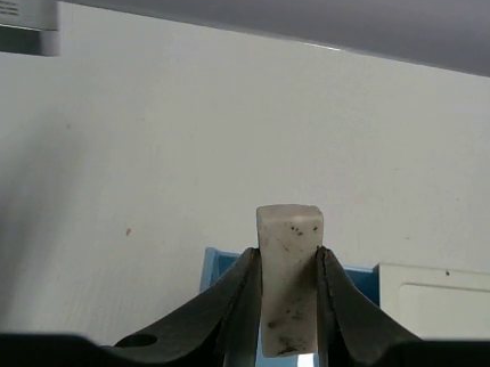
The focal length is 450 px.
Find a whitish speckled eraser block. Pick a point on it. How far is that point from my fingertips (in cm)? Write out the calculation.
Where the fingertips would meet: pixel (290, 260), depth ≈ 14.9 cm
Whitish speckled eraser block: pixel (290, 227), depth ≈ 14.5 cm
Ahead = object depth - fingertip depth = 14.5 - 14.9 = -0.4 cm
Right of the fingertips ≈ 0.0 cm
Down from the fingertips ≈ -1.1 cm
Distance = sqrt(ahead^2 + right^2 + down^2) = sqrt((-0.4)^2 + 0.0^2 + (-1.1)^2) = 1.2 cm
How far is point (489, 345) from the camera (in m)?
0.034
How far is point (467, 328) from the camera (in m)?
0.218
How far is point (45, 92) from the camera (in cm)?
41.7
